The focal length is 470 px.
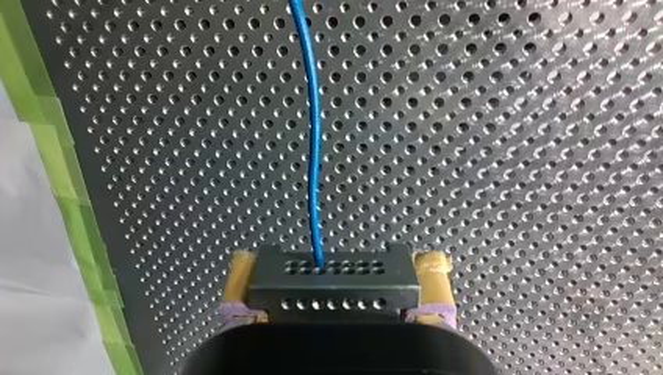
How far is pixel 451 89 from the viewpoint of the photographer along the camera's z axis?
36.0 cm

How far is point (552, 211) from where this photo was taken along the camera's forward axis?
399 mm

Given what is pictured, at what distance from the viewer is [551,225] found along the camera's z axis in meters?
0.406

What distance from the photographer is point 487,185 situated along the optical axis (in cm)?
39.5

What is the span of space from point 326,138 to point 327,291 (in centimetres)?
29.7

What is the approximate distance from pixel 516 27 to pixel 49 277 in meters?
0.562

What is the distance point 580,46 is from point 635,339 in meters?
0.302

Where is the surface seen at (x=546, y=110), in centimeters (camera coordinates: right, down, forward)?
(16.0, -6.8, 35.4)

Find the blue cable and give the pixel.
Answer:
[315, 157]

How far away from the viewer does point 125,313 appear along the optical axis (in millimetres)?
567

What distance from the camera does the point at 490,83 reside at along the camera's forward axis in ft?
1.151

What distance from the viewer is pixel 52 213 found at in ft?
1.645

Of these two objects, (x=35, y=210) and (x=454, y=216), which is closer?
(x=454, y=216)

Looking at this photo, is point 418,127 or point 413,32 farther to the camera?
point 418,127

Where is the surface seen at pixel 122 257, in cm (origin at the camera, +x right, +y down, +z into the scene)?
(-23.0, 6.2, 51.6)

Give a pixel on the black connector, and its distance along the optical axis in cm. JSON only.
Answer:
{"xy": [336, 294], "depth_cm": 11.1}

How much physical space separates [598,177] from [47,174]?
504 millimetres

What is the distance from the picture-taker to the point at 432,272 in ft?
0.417

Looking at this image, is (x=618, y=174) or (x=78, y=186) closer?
(x=618, y=174)
